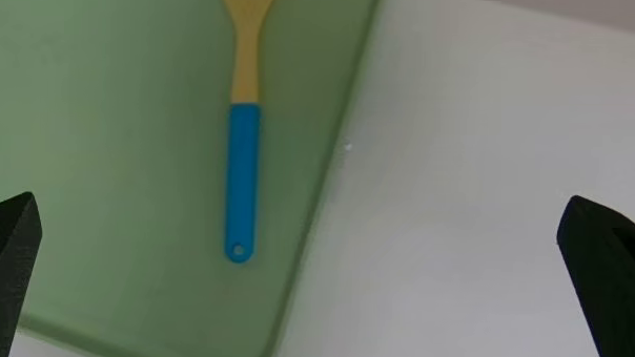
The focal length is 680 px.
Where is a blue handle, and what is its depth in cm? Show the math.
Location: (244, 114)
Edge pixels: (238, 263), (245, 103)
Apparent span = sqrt((245 - 238)^2 + (263 - 103)^2) = 160 px
Actual span ≈ 7.7 cm
Depth = focal length * actual span / apparent span = 680 * 7.7 / 160 = 32.7 cm
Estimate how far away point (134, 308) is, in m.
0.355
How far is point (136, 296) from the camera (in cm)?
35.5
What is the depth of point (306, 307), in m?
0.340
